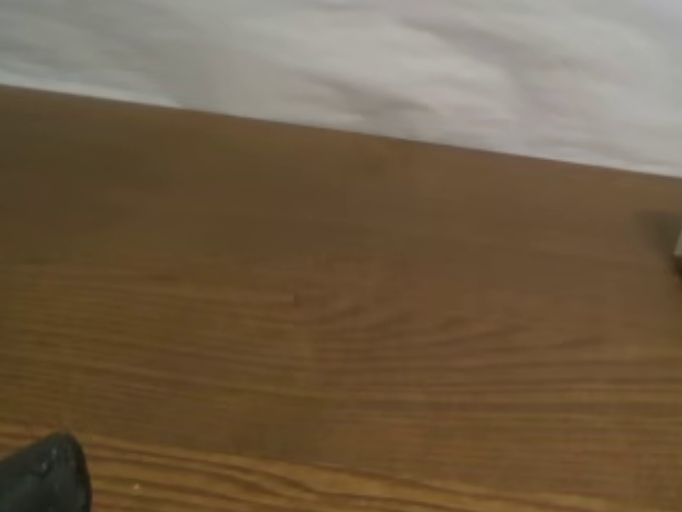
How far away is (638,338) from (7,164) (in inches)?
18.91

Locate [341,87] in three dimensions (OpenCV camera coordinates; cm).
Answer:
(0.2, -15.5, 62.2)

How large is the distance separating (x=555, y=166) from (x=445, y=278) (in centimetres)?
22.5

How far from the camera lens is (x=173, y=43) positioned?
2.071 feet

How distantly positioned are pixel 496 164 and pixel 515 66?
3.49 inches

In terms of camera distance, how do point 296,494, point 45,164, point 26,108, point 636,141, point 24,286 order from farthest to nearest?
point 26,108
point 636,141
point 45,164
point 24,286
point 296,494

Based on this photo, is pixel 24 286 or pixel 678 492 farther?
pixel 24 286

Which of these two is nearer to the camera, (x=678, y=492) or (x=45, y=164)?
(x=678, y=492)

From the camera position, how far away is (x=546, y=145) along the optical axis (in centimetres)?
61.3

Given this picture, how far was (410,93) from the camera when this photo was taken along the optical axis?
61.3cm

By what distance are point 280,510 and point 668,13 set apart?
491 mm

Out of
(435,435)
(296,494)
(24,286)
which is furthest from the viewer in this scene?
(24,286)

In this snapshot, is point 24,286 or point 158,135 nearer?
point 24,286

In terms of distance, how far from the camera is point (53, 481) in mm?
96

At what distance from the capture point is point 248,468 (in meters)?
0.315

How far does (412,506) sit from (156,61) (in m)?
0.494

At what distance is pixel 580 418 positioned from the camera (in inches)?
13.66

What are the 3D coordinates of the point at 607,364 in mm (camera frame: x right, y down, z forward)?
(155, 63, 383)

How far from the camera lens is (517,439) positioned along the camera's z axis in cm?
33.4

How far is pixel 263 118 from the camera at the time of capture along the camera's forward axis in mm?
655

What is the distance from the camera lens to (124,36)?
637mm

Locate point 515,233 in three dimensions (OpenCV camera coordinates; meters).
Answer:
(0.132, -0.017, 0.503)

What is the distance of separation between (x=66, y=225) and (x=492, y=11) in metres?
0.373
